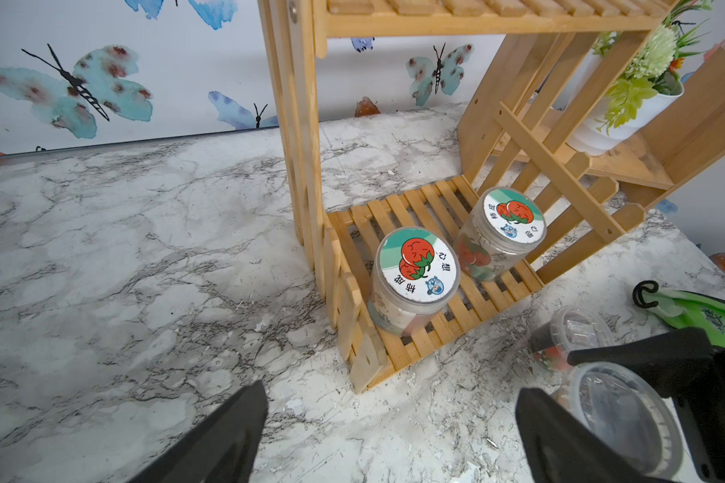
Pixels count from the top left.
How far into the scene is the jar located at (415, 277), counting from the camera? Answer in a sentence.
It's about 24.8 centimeters away.

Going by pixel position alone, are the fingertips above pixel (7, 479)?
Yes.

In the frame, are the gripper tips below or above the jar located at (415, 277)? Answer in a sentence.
In the frame, the gripper tips are below the jar located at (415, 277).

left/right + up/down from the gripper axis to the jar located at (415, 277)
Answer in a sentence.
It's 2.3 centimeters to the right and 4.8 centimeters down in the gripper's frame.

